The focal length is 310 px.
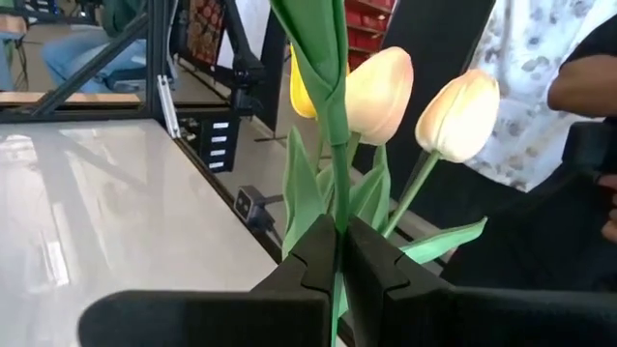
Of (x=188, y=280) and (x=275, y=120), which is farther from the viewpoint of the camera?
(x=275, y=120)

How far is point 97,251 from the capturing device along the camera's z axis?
39.8cm

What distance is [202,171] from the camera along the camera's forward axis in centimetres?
62.0

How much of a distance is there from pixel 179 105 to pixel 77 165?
1.127 feet

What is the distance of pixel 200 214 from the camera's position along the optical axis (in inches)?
20.07

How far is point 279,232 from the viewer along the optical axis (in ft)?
1.58

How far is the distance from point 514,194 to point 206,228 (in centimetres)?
188.3

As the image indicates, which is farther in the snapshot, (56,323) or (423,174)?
(56,323)

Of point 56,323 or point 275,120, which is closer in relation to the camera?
point 56,323

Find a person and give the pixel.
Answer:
[587,85]

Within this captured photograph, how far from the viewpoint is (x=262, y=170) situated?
2375 millimetres

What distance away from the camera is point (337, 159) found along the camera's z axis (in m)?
0.09

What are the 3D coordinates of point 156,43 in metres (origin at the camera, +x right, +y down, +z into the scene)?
(-0.336, -0.286, 0.690)

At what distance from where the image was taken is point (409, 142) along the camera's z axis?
2.25 m

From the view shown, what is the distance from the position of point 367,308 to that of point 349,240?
1.9cm

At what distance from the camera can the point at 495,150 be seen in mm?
1830

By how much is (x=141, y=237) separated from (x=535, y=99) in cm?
194.8

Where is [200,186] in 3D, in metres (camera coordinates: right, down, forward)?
(-0.198, 0.023, 0.577)
